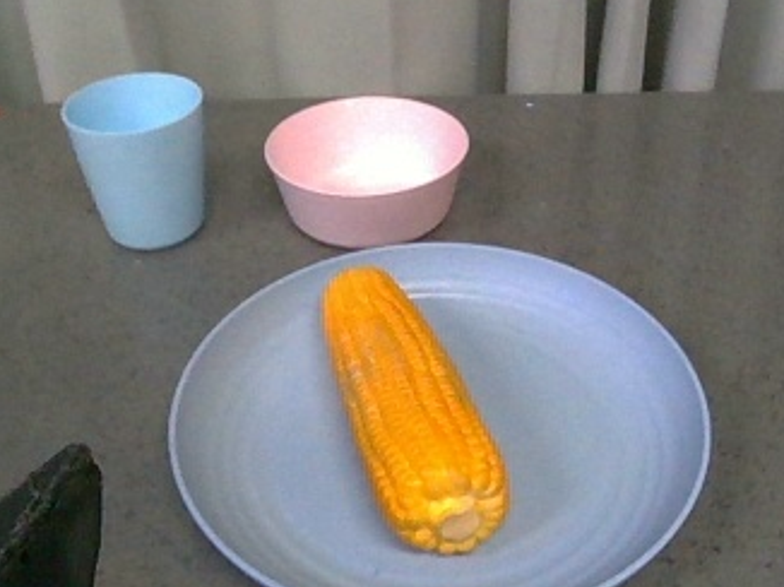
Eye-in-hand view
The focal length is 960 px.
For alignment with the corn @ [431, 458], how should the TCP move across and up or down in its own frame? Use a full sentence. To line the gripper up with the corn @ [431, 458] in its own frame, it should move 0.1 inches to the left and 6.7 inches down.
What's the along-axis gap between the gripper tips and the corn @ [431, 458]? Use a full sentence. The fingertips would draw even with the corn @ [431, 458] after a forward move of 7.5 inches.
